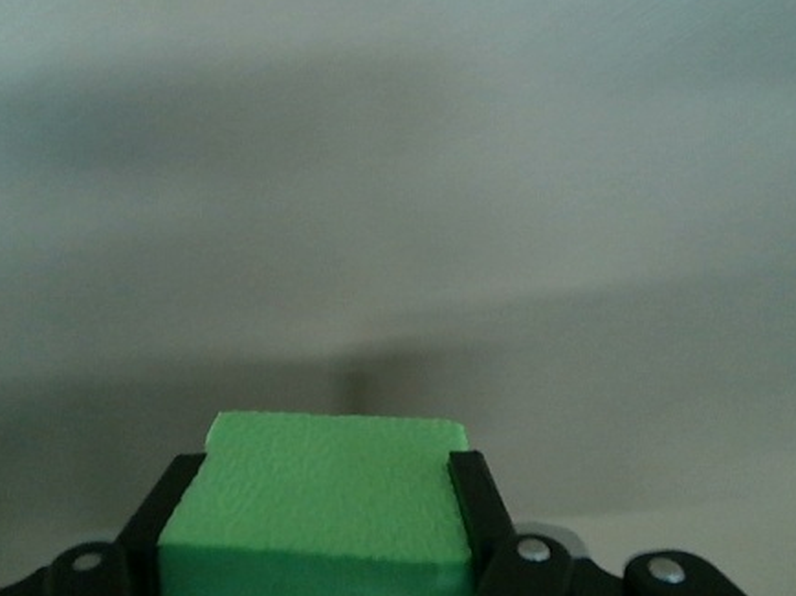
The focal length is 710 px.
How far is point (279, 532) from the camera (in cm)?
12.3
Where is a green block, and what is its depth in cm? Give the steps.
Position in the image: (312, 540)
Opposite edges: (162, 535), (464, 535)
Size in pixels = 464 − 162 = 302 px
Actual size ≈ 5.2 cm
Distance = focal length × actual size ÷ size in pixels = 710 × 5.2 ÷ 302 = 12.2 cm
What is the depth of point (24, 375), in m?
0.221
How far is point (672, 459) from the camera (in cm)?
22.6
